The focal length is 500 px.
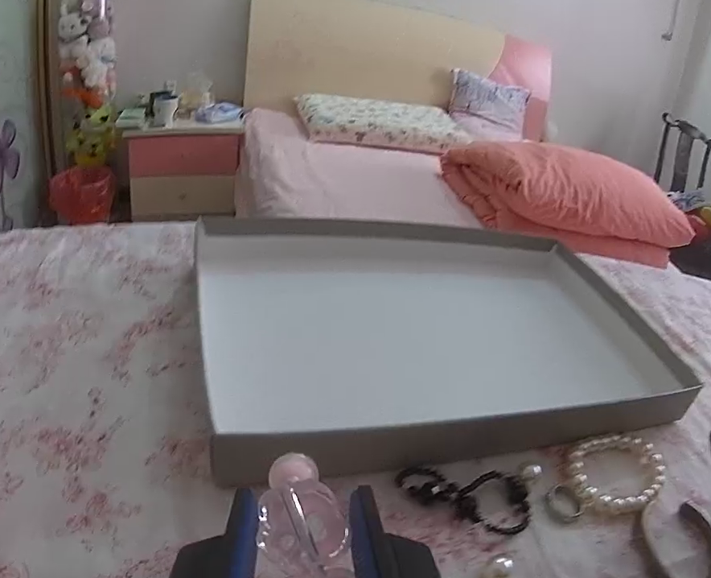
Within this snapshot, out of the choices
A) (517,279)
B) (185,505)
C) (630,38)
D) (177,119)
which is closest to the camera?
(185,505)

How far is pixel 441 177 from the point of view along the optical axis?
1.674 meters

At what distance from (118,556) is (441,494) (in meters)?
0.145

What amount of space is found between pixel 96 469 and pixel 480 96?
7.520 ft

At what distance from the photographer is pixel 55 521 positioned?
16.3cm

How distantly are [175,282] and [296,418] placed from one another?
15.1 cm

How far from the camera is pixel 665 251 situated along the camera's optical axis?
137.0 centimetres

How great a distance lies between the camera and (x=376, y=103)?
2074 mm

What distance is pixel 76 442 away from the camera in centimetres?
20.1

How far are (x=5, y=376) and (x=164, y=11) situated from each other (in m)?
2.083

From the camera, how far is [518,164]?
126.8 centimetres

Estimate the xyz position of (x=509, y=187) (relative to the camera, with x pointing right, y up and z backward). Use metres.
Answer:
(0.414, 0.284, -1.276)

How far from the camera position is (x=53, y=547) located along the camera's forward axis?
152 millimetres

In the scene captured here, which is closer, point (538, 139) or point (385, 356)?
point (385, 356)

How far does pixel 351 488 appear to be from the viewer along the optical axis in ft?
0.687

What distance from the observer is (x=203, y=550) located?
0.269ft

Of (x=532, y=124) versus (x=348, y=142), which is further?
(x=532, y=124)

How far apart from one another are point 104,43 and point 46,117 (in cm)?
43.9

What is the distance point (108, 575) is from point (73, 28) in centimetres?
204.1

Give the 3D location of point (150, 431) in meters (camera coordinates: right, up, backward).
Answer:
(-0.099, -0.066, -0.217)

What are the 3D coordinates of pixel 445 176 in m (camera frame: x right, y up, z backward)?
(0.308, 0.390, -1.653)

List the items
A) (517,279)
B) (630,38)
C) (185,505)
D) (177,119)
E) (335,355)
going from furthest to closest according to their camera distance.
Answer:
(630,38) → (177,119) → (517,279) → (335,355) → (185,505)

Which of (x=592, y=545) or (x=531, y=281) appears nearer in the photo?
(x=592, y=545)
